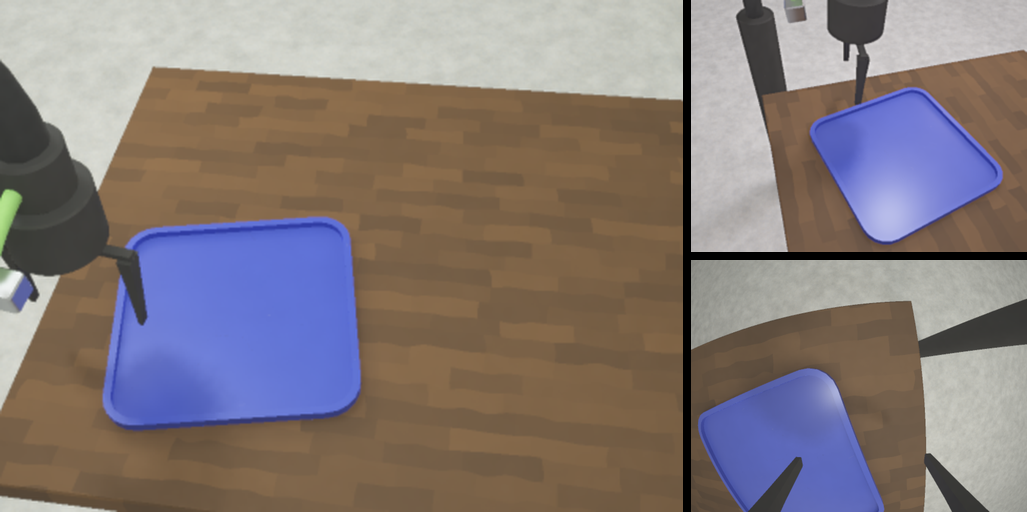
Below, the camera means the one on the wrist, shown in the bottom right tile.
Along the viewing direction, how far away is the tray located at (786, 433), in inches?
8 in
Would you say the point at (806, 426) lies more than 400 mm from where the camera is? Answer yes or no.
no
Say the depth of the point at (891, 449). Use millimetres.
209 mm
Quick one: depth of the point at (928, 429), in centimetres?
96 cm
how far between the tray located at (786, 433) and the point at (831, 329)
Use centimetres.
14 cm
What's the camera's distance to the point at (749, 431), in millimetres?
201 mm
